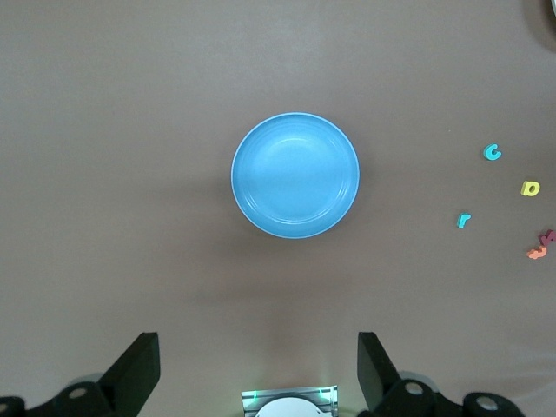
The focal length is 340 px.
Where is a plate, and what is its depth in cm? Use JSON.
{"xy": [294, 165], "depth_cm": 53.4}
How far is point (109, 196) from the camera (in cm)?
54.6
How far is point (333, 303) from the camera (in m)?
0.616
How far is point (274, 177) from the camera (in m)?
0.539
